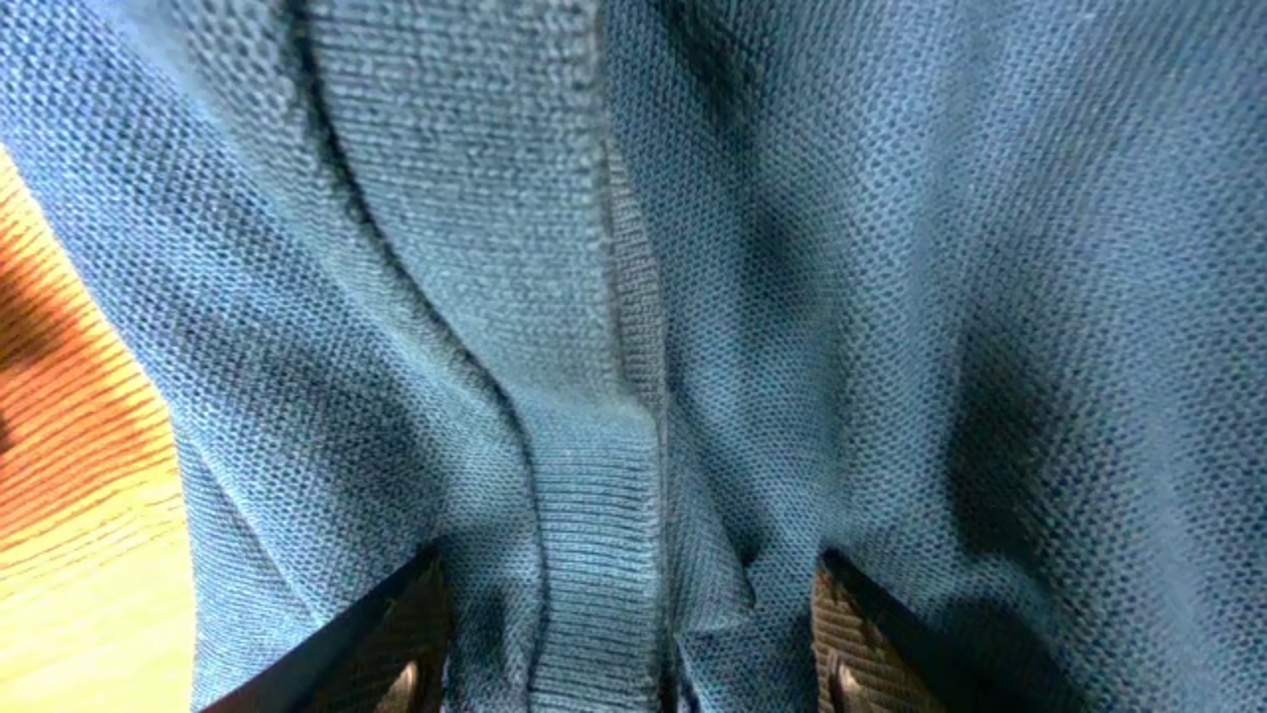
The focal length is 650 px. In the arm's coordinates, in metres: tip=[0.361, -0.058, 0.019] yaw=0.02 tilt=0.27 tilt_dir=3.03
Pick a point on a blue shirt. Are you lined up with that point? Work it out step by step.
Blue shirt: at (794, 298)
Where the gripper would land: (628, 585)
Gap right in the image ≈ 0.019 m
Gap up in the image ≈ 0.042 m
Image right, in the arm's axes = (cos(yaw), sin(yaw)) = (cos(0.02), sin(0.02)) = (1.000, 0.020)
Image up, in the arm's axes = (-sin(yaw), cos(yaw)) = (-0.020, 1.000)
Move = gap right × image right + gap up × image up = 0.019 × (1.000, 0.020) + 0.042 × (-0.020, 1.000) = (0.018, 0.042) m
New position = tip + move = (0.361, -0.058) + (0.018, 0.042) = (0.379, -0.016) m
Distance to move = √(0.018² + 0.042²) = 0.046 m
Lined up (within 0.02 m)? 0.046 ≥ 0.02, so no
